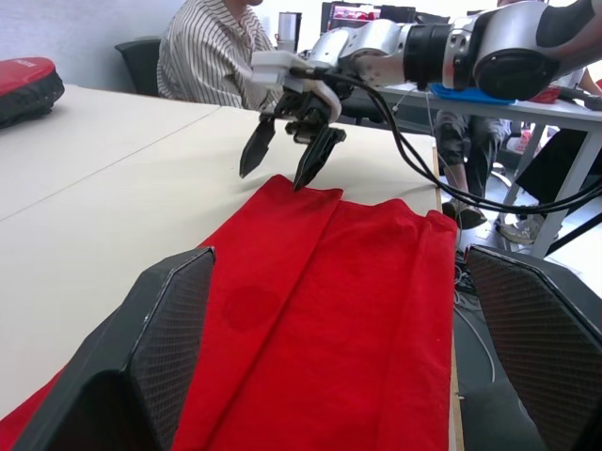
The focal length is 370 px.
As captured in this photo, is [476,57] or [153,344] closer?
[153,344]

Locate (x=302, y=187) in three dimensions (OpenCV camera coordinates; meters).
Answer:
(0.001, -0.038, 0.375)

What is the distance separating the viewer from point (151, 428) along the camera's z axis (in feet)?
0.200

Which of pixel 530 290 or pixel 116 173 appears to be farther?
pixel 116 173

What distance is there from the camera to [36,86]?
0.534 meters

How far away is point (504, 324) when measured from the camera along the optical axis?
0.083 meters

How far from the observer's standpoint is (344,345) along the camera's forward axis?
22.9 cm

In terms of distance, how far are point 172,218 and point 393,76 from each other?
268mm

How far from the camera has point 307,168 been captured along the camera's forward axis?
364mm

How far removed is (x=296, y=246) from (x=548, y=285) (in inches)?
9.84

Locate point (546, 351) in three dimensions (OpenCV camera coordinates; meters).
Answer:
(0.046, 0.024, 0.069)

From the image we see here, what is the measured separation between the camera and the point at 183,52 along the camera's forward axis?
90.8cm

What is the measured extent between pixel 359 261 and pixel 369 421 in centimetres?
13.6

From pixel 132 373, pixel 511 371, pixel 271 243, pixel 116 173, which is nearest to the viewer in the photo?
pixel 132 373

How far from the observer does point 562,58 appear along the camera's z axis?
0.302 metres

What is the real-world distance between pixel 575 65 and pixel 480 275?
31.6 centimetres

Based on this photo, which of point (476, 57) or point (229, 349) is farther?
point (476, 57)

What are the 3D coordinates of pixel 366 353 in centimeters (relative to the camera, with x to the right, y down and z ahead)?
(3.9, 7.8, 22.4)

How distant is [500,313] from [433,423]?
0.438 feet

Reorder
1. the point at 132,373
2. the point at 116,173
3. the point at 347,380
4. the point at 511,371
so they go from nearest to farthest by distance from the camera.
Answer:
the point at 132,373 < the point at 511,371 < the point at 347,380 < the point at 116,173

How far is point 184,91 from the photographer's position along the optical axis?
951mm

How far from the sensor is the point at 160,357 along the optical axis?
6.4 centimetres

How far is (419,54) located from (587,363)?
363mm
